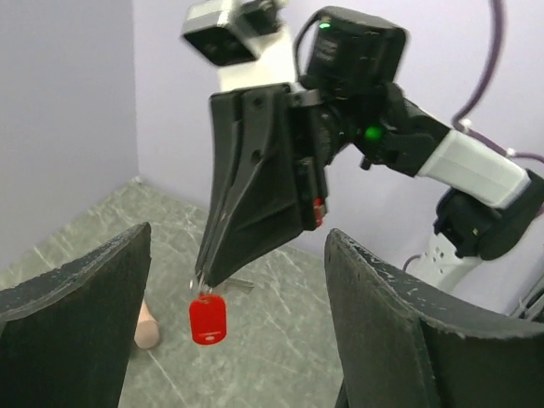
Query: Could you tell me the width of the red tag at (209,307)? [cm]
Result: about 2.2 cm
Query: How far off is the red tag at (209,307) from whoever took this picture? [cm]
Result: about 23.7 cm
